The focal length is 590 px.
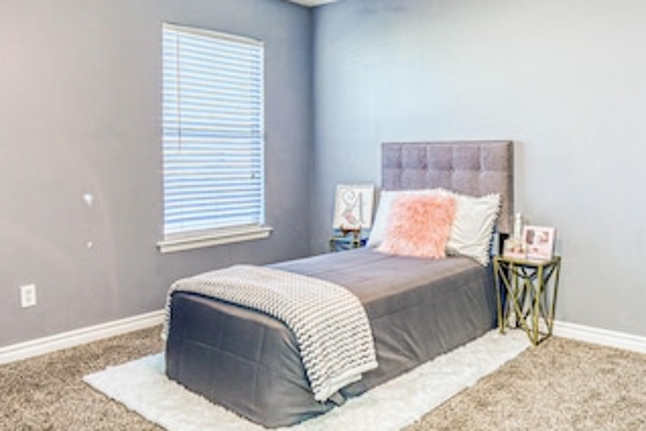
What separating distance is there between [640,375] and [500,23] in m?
2.31

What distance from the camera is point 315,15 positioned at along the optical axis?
502cm

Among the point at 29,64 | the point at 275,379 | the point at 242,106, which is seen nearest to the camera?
the point at 275,379

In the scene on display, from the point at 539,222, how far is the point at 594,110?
0.79 metres

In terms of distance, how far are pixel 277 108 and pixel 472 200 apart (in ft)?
6.22

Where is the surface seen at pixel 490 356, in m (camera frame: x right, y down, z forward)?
(0.95, 0.79, 3.32)

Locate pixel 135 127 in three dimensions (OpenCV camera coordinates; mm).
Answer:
(-1244, -603, 3992)

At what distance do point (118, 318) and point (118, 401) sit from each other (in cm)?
119

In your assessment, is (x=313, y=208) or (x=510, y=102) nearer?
(x=510, y=102)

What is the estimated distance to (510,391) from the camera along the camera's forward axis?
9.49 feet

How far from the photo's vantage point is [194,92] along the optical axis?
14.1 ft

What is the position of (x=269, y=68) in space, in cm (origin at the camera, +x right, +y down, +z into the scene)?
(-43, -121, 476)

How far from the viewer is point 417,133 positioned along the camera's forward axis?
14.3ft

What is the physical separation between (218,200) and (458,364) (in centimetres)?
224

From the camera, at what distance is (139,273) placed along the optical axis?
4.10 meters

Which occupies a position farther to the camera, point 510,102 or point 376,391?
point 510,102

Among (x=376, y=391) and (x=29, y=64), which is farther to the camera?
(x=29, y=64)

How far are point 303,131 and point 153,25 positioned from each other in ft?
5.13

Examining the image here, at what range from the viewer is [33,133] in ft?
11.6

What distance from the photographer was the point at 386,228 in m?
3.93

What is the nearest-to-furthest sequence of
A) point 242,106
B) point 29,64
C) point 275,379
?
point 275,379
point 29,64
point 242,106

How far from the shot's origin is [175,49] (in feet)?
13.7

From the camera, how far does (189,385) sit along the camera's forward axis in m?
2.96
